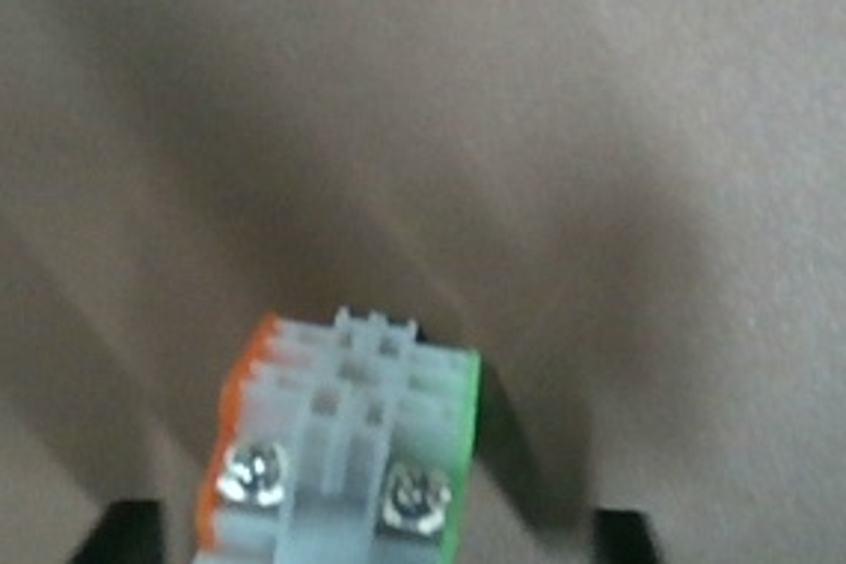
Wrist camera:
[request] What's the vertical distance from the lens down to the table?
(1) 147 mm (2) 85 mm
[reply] 1
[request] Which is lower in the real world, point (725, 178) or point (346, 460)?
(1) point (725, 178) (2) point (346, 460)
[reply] 1
